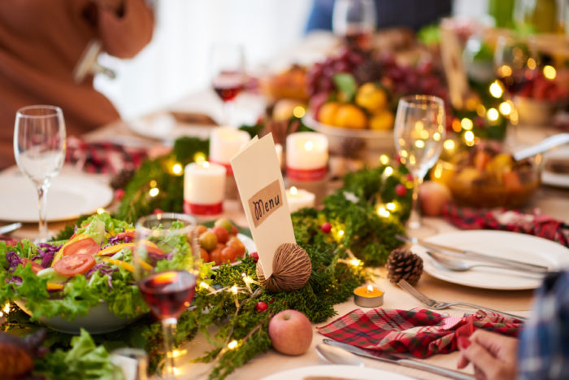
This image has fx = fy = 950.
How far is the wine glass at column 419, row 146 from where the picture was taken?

153 cm

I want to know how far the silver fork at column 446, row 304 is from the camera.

127 cm

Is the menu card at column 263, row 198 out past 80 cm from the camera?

yes

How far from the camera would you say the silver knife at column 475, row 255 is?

137 cm

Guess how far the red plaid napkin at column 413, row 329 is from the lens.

118 cm

